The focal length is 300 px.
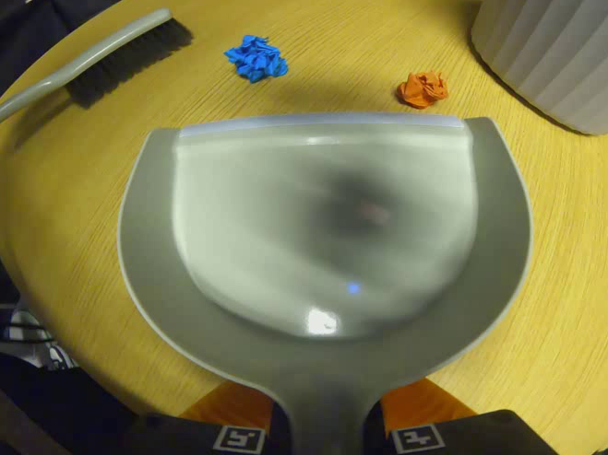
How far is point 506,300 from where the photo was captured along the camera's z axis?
0.097m

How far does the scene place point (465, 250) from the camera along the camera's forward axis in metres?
0.140

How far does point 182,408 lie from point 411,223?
191 mm

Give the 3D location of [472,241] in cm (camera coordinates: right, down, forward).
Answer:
(9.0, 0.9, 14.0)

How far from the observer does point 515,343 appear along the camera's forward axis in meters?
0.135

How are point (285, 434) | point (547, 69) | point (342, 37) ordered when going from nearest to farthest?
point (285, 434), point (547, 69), point (342, 37)

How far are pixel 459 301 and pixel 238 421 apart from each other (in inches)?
4.39

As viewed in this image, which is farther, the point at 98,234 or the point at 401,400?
the point at 98,234

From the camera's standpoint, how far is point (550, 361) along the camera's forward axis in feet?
0.415

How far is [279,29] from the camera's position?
22.2 centimetres

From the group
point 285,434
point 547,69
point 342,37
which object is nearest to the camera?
point 285,434

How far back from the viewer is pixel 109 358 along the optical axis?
15.5cm

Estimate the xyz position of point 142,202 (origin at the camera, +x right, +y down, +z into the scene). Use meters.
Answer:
(-0.089, -0.015, 0.144)

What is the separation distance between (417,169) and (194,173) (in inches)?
5.11

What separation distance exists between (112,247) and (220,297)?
98 mm

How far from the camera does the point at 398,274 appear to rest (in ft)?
0.466

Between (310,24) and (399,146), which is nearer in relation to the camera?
(399,146)

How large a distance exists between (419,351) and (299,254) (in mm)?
79

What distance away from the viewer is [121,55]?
19.8cm

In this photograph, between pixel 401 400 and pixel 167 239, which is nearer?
pixel 401 400

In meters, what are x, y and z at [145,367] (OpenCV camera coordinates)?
(-0.106, 0.103, 0.152)

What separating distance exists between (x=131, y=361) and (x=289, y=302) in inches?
4.91

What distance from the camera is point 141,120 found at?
0.204 m
